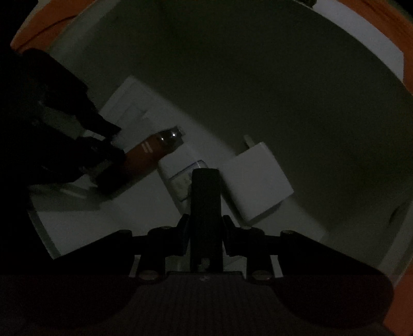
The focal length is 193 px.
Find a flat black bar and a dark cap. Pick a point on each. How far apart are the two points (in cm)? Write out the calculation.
Flat black bar: at (205, 196), depth ≈ 13.8 cm
Dark cap: at (106, 182), depth ≈ 19.0 cm
Gap across the image ≈ 11.1 cm
Depth gap = 19.0 - 13.8 = 5.2 cm
Distance = √(gap across the image² + depth gap²) = √(11.1² + 5.2²) = 12.3 cm
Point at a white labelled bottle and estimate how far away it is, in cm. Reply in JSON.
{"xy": [180, 181], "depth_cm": 18.3}
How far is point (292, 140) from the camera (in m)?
0.186
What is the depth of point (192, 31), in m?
0.185
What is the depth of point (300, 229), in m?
0.175
